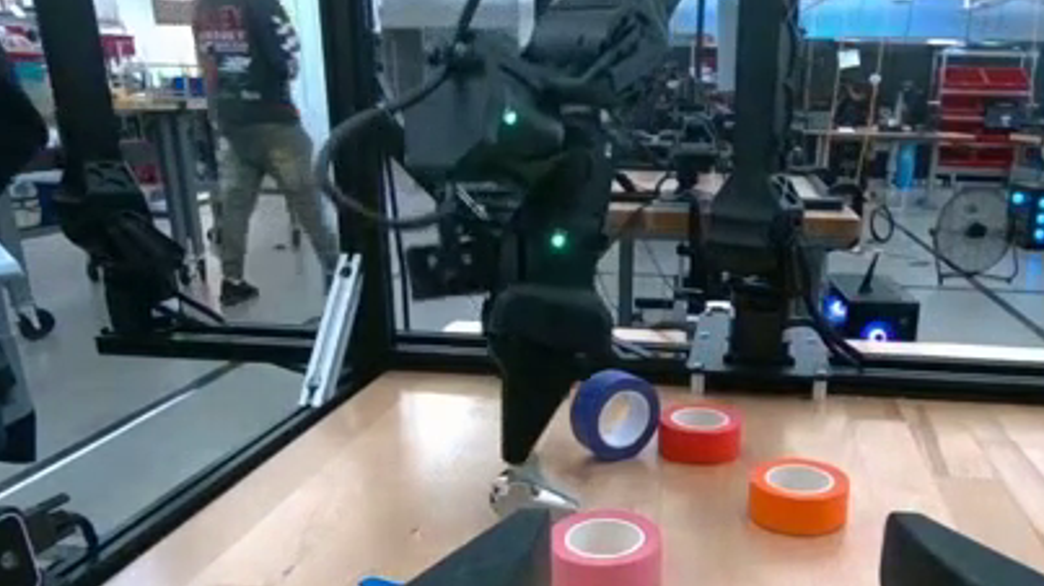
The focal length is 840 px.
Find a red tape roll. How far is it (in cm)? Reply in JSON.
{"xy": [700, 431], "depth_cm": 59.4}
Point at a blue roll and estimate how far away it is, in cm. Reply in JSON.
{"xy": [615, 405], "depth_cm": 65.2}
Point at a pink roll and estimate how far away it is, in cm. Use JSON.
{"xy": [604, 540], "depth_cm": 46.0}
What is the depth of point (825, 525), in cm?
50.2
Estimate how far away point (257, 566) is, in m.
0.460
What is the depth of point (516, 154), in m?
0.447
